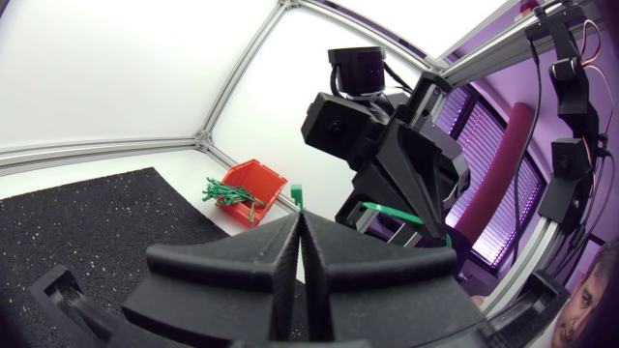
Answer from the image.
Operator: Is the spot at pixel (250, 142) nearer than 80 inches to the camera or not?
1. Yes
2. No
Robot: 1
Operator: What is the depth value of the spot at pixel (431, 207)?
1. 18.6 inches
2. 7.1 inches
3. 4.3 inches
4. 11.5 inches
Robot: 3
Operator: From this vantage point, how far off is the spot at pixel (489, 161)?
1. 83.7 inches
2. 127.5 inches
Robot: 1
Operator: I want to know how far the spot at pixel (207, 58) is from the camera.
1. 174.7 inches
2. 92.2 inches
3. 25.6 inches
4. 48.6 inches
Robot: 3
